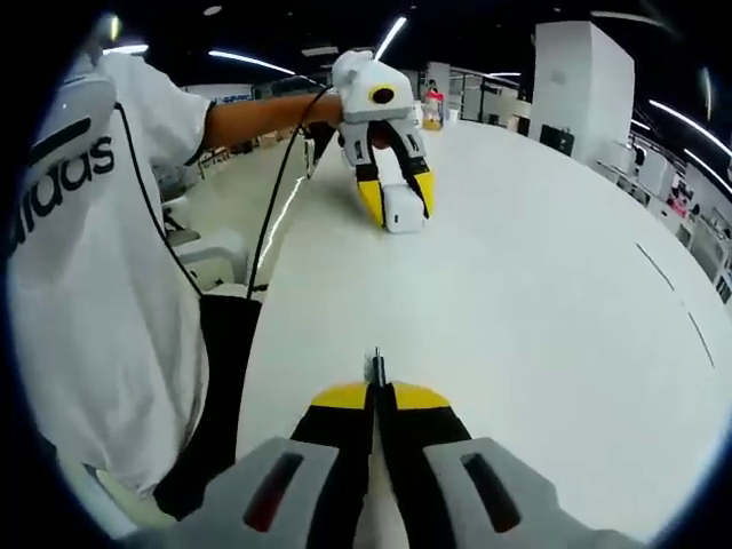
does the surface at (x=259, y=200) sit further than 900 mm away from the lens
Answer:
yes
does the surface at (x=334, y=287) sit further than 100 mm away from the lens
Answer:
yes
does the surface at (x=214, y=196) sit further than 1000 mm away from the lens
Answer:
yes
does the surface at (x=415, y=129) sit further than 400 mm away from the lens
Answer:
no
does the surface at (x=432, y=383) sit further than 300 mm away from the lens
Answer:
no
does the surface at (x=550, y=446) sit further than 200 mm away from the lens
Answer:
no
